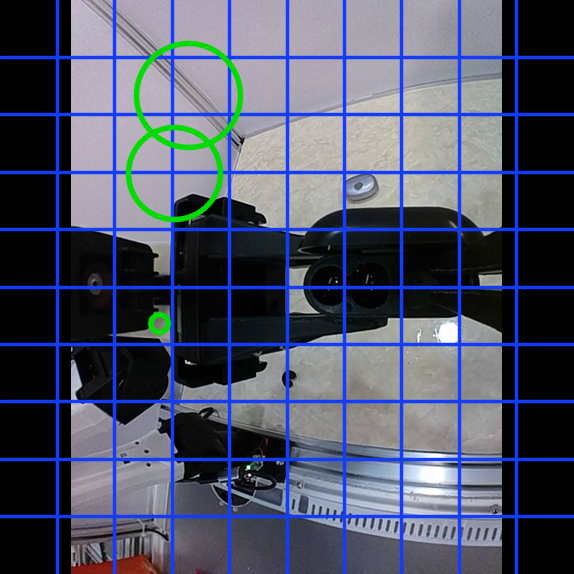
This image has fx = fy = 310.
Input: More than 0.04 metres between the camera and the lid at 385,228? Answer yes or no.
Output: yes
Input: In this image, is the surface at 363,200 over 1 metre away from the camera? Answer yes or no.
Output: no
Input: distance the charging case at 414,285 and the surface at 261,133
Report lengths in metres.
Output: 0.789 metres
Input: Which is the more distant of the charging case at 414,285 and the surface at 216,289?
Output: the surface at 216,289
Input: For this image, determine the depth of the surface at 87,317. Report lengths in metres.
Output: 0.085 metres
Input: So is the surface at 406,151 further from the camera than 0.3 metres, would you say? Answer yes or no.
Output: yes
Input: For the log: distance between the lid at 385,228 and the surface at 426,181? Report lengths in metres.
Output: 0.461 metres
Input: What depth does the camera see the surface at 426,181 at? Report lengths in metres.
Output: 0.464 metres
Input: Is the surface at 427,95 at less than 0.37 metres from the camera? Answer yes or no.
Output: no
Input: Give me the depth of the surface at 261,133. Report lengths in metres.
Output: 0.761 metres
